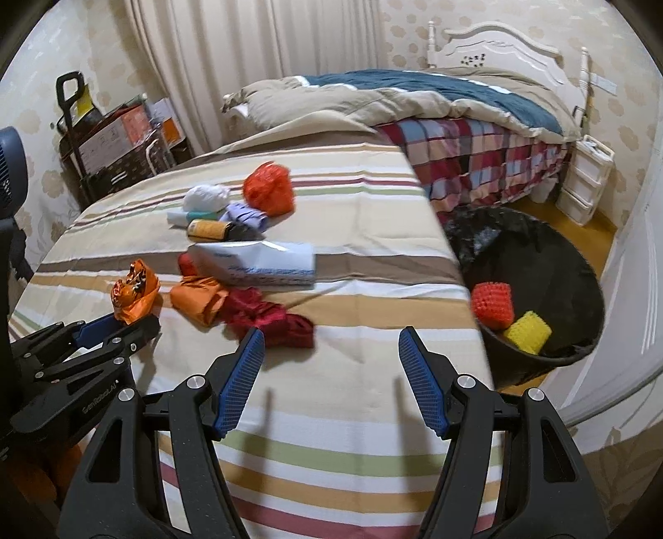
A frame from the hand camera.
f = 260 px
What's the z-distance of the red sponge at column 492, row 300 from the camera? ~31.6 cm
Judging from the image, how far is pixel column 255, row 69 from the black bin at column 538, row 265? ~210.1 cm
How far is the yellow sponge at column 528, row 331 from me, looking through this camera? ~28.5 cm
